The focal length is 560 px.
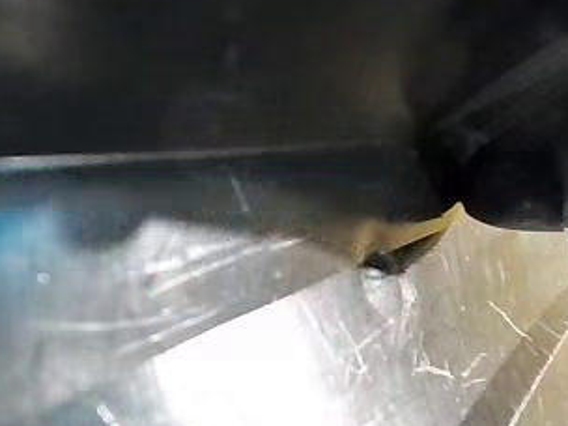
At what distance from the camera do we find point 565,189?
12.1 centimetres

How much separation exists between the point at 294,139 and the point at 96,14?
0.137ft

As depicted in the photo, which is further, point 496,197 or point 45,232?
point 496,197

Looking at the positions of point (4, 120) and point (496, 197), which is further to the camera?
point (496, 197)

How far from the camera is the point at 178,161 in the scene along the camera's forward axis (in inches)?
4.03

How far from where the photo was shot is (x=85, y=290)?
0.286 feet

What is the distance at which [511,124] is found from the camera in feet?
0.411

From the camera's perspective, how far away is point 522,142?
0.424ft

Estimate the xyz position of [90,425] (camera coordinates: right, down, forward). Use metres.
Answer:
(-0.030, 0.033, 0.084)

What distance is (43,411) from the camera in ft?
0.261

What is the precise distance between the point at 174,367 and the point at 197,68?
0.050 metres

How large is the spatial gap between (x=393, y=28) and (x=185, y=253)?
5.2 centimetres

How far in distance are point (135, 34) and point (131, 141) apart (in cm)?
1.8

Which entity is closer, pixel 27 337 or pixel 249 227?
pixel 27 337

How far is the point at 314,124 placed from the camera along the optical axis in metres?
0.113

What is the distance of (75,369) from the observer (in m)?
0.084

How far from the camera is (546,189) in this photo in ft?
0.420

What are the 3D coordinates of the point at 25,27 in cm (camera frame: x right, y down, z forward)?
(-4.0, -2.8, 8.9)

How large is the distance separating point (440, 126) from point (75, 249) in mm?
82

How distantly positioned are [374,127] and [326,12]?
36 mm

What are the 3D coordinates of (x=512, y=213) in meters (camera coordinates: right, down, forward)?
(0.053, 0.001, 0.131)
